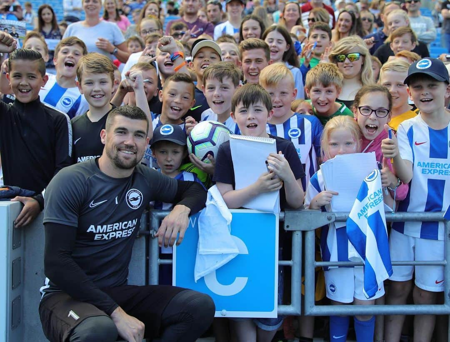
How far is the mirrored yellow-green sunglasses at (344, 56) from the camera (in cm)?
559.0
